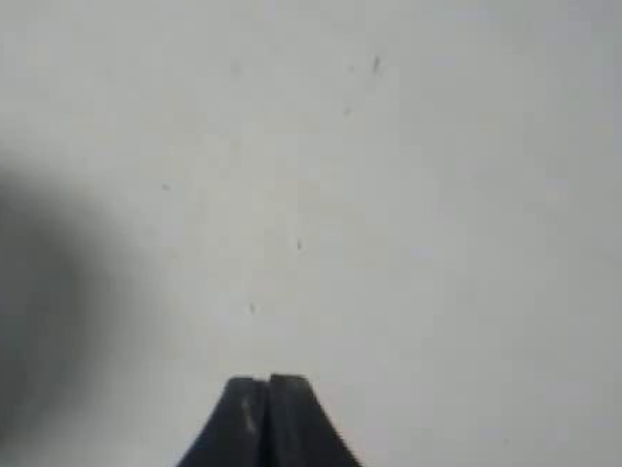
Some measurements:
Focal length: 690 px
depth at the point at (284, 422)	3.8 inches
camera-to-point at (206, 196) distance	12.8 inches
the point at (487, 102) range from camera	16.5 inches
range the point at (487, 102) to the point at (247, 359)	8.4 inches
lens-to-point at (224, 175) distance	13.1 inches
